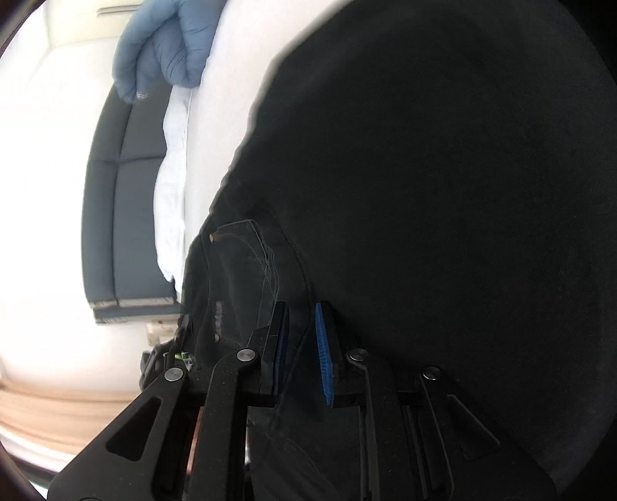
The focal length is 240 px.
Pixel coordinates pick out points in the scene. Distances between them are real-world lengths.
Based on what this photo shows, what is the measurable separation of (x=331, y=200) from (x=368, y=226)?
26mm

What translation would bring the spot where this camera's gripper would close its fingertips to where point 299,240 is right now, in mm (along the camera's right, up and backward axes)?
(-4, 45, -13)

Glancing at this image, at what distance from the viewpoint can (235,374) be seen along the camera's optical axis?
0.226 feet

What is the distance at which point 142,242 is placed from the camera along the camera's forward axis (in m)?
1.181

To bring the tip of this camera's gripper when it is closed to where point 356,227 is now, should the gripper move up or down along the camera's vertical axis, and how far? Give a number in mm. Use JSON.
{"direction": "up", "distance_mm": 50}

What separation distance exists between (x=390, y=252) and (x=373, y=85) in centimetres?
8.2

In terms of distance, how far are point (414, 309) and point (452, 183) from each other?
5.3 cm

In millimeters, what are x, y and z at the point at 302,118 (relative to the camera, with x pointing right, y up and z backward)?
(-1, 82, -126)

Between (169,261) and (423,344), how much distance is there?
117.9cm

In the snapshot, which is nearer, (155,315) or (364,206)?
(364,206)

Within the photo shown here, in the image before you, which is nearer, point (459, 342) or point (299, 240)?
point (459, 342)

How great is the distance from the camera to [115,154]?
1.103m

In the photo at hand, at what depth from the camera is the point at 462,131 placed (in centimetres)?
6.7

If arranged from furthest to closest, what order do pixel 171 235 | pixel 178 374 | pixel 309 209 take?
pixel 171 235 > pixel 309 209 > pixel 178 374

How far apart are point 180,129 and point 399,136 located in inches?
53.57

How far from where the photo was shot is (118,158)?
1116 millimetres

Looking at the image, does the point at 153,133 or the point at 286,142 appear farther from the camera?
the point at 153,133

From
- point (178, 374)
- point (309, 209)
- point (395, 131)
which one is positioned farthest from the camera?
point (309, 209)

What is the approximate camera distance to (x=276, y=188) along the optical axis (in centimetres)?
15.3

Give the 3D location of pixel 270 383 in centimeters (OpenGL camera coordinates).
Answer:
(-1.1, -4.3, -7.0)

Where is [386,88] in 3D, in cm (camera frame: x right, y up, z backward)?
(3.9, 7.8, -8.6)

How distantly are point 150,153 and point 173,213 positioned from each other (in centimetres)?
64.4

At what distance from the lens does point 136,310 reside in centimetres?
118.6

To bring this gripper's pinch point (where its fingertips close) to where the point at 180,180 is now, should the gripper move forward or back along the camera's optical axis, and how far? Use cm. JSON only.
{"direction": "forward", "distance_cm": 87.0}

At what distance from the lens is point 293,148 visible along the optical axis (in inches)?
5.31

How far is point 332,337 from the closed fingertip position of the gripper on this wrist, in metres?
0.038

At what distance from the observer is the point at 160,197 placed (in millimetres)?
1013
